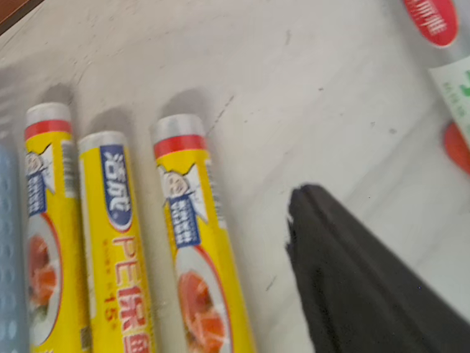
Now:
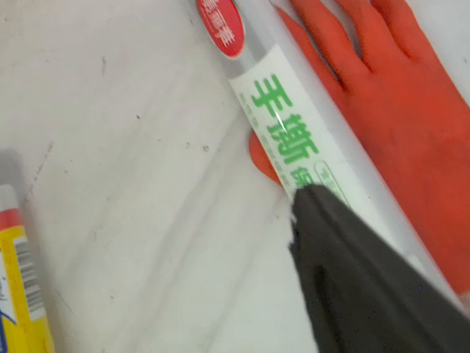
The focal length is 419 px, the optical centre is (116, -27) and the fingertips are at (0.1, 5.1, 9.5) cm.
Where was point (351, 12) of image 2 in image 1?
out of view
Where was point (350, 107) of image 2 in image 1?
out of view
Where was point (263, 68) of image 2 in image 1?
out of view
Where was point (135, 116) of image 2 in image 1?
[318, 88]
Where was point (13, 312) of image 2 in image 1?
[205, 214]
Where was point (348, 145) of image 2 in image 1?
out of view
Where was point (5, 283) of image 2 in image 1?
[199, 190]
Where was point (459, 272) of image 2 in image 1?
out of view
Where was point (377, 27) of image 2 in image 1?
out of view
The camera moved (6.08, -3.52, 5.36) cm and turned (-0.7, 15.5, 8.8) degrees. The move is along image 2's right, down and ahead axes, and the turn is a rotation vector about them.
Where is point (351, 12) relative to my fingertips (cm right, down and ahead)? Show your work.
Match in image 1: out of view, so can't triangulate
Depth by eye ≈ 28.5 cm
Right of the camera ≈ 16.0 cm
Down from the camera ≈ 2.5 cm
From the fingertips = (right, down, depth) − fingertips = (16.0, 2.5, 28.5) − (0.1, 5.1, 9.5) = (15.9, -2.6, 19.0) cm
Would the fingertips close on that exact spot? no
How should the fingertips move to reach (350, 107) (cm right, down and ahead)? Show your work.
Match in image 1: out of view, so can't triangulate
Depth by eye ≈ 26.4 cm
Right of the camera ≈ 14.8 cm
Down from the camera ≈ 7.9 cm
From the fingertips = (right, down, depth) − fingertips = (14.8, 7.9, 26.4) − (0.1, 5.1, 9.5) = (14.7, 2.8, 16.9) cm
Would the fingertips close on that exact spot? no
